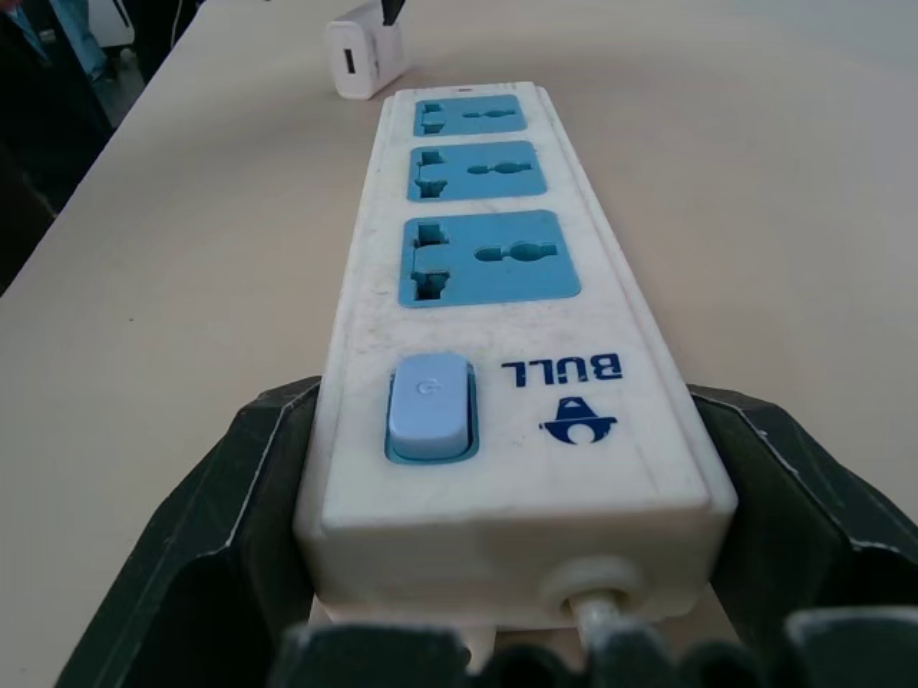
For the power strip versus the white charger in the camera frame, the vertical direction is down.
The power strip, when compared with the white charger in the photo, sits on the right.
The power strip near (511, 462) is offset from the pale blue switch near (428, 404), in the camera's directions, by 1.1 cm to the right, 0.7 cm down and 0.3 cm back.
toward the white charger, the camera-relative depth direction for the power strip: farther
